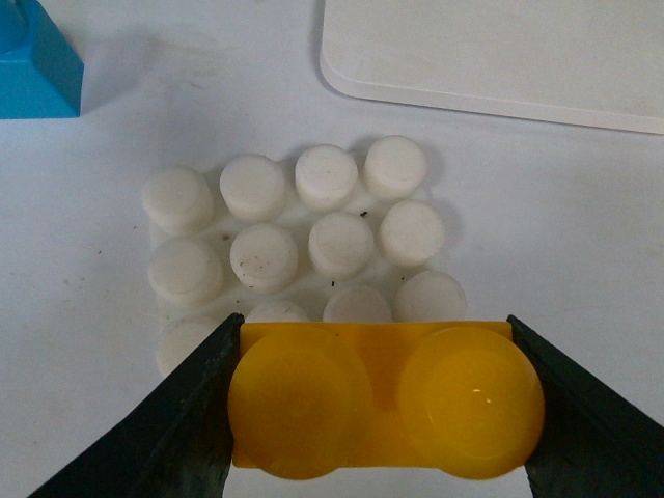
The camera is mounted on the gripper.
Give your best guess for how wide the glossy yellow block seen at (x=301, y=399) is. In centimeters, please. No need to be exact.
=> Somewhere near 3 cm.
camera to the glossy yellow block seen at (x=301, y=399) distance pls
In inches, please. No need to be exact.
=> Maybe 3 in.
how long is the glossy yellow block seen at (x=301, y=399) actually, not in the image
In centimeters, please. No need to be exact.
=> Roughly 6 cm.
